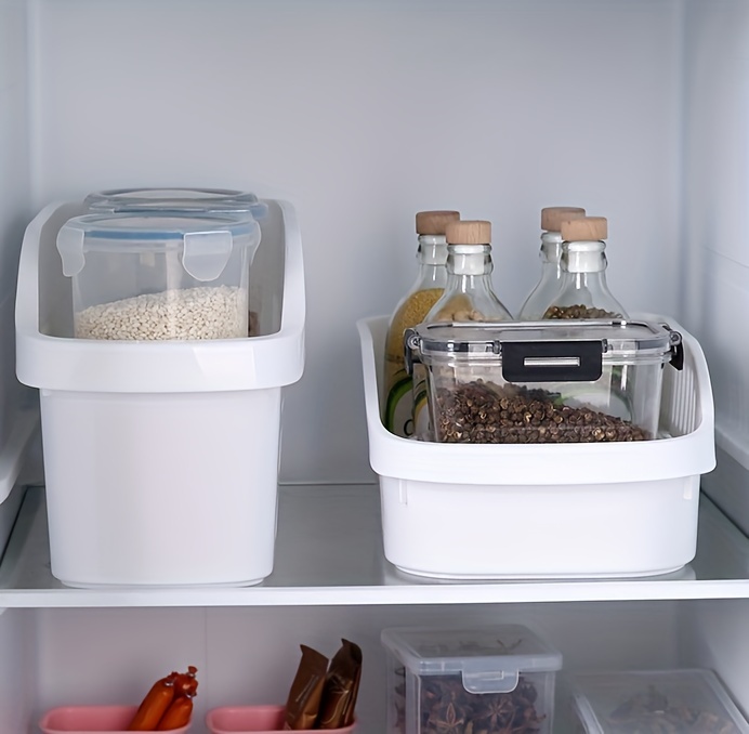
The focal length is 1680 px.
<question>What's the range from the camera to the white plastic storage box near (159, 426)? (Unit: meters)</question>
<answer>0.99m.</answer>
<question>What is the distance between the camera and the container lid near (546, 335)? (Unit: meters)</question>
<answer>1.02m.</answer>
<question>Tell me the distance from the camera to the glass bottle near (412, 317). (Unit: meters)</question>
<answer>1.13m.</answer>
